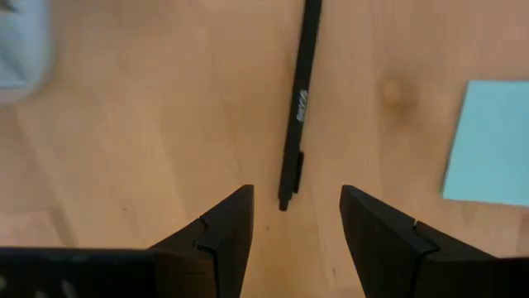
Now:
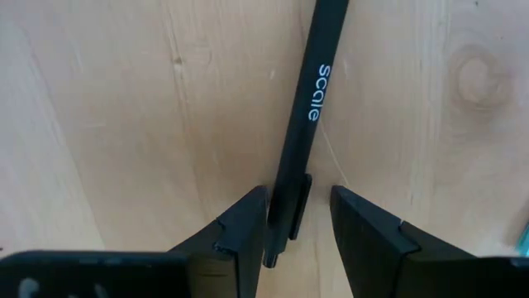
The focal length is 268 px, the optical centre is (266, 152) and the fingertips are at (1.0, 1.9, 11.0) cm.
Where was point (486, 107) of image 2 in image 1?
[403, 106]
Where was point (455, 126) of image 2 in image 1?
[386, 119]
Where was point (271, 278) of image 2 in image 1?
[284, 219]
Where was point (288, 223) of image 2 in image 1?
[292, 182]
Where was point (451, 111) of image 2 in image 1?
[382, 110]
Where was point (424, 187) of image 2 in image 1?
[374, 158]
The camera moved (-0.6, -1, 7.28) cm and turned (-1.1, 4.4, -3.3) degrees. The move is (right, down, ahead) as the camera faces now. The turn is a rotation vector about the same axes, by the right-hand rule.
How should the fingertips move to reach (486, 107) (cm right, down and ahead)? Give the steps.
Same point in image 1: (403, 106)
Lens distortion: small
Corrected for the turn = (403, 106) rotated by (1.1, -4.4, 3.3) degrees = (381, 110)
Shift in x = 381 - 486 = -105 px
Pixels from centre = 381 - 266 = 115 px
Depth = (focal length * move right - pixels from centre * move ahead) / shift = (268 * (-0.6) - 115 * 7.28) / (-105) = (-160.8 - 837.2) / (-105) = -998 / (-105) = 9.5 cm
Right of the camera = (x - centre x) * depth / focal length = (486 - 266) * 9.5 / 268 = 7.8 cm
Down from the camera = (y - centre y) * depth / focal length = (107 - 152) * 9.5 / 268 = -1.6 cm
Offset = (right, down, depth) - fingertips = (7.8, -1.6, 9.5) - (1.0, 1.9, 11.0) = (6.8, -3.5, -1.5) cm
Between the fingers? no
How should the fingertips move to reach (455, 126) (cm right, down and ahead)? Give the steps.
Same point in image 1: (386, 119)
Lens distortion: small
Corrected for the turn = (386, 119) rotated by (1.1, -4.4, 3.3) degrees = (364, 121)
Shift in x = 364 - 455 = -91 px
Pixels from centre = 364 - 266 = 98 px
Depth = (focal length * move right - pixels from centre * move ahead) / shift = (268 * (-0.6) - 98 * 7.28) / (-91) = (-160.8 - 713.44) / (-91) = -874.24 / (-91) = 9.6 cm
Right of the camera = (x - centre x) * depth / focal length = (455 - 266) * 9.6 / 268 = 6.8 cm
Down from the camera = (y - centre y) * depth / focal length = (126 - 152) * 9.6 / 268 = -0.9 cm
Offset = (right, down, depth) - fingertips = (6.8, -0.9, 9.6) - (1.0, 1.9, 11.0) = (5.8, -2.8, -1.4) cm
Between the fingers? no
